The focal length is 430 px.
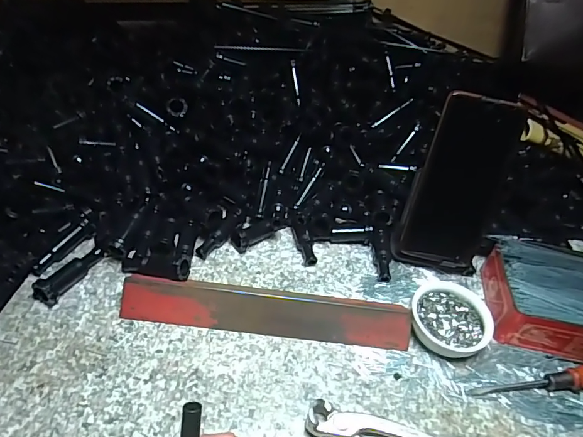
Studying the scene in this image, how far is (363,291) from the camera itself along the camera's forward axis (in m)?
0.433

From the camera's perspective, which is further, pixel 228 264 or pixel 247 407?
pixel 228 264

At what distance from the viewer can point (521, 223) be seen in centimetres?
49.2

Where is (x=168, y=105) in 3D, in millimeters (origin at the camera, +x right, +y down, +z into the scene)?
(-144, -132, 498)

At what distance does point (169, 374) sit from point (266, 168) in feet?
0.785

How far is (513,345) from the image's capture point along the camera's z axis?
0.406 m

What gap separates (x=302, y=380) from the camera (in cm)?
35.9

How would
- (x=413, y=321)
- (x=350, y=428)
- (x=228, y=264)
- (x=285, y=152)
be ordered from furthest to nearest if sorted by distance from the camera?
(x=285, y=152) > (x=228, y=264) > (x=413, y=321) > (x=350, y=428)

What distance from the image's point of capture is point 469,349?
0.376m

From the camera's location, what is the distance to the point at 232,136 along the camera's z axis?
0.479 meters

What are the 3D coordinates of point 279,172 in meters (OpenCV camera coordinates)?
(-0.014, -0.054, 0.509)

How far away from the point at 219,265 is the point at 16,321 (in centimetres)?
18.3

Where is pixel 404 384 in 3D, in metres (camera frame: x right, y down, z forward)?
(0.098, 0.143, 0.368)

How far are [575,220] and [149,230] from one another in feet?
1.625

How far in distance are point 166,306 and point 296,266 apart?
0.138m

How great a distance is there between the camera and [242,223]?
0.470m

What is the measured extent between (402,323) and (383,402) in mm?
72

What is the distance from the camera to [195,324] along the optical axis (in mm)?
384

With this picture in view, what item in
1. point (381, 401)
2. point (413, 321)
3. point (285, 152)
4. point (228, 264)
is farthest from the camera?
point (285, 152)

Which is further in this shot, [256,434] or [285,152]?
[285,152]

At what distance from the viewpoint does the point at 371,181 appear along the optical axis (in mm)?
491

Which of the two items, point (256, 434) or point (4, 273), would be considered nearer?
point (256, 434)
